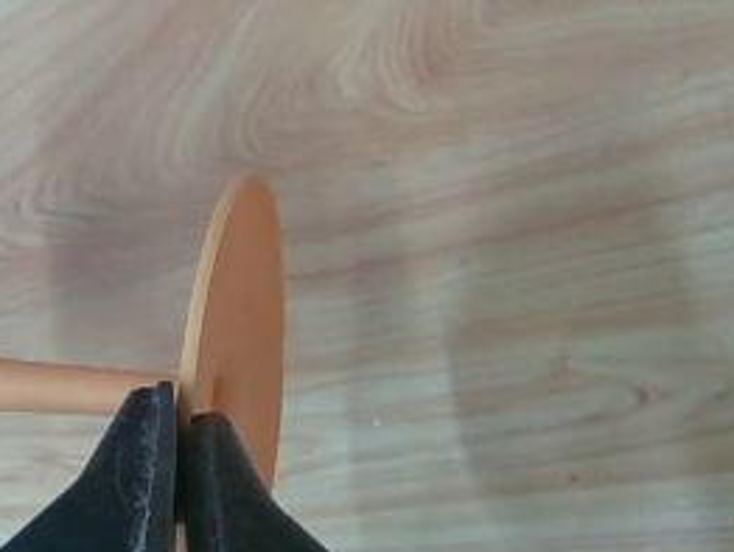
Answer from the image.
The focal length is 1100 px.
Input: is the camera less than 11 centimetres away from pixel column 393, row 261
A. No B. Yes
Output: A.
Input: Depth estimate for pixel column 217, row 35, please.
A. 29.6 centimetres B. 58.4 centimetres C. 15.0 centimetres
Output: A.
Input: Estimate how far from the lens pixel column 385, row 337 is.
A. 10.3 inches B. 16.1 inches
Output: A.
